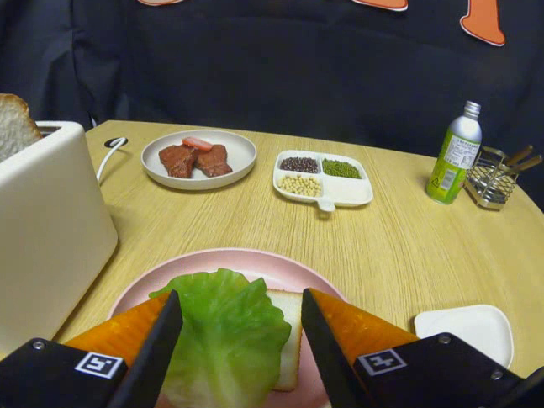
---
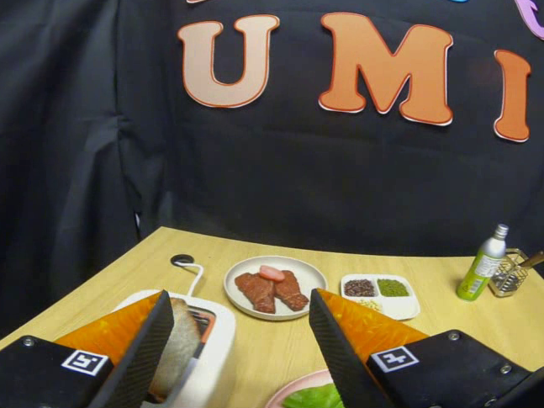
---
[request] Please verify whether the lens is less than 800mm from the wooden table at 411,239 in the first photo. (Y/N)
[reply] Y
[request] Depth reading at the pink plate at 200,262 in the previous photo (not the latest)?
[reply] About 266mm
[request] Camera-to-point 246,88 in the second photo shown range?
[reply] About 708mm
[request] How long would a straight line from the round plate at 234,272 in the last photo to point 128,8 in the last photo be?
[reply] About 1041mm
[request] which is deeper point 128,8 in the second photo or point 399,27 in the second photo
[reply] Point 128,8 in the second photo
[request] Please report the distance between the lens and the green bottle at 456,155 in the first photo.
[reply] About 384mm
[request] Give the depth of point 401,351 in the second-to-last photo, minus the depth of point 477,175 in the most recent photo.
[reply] -553mm
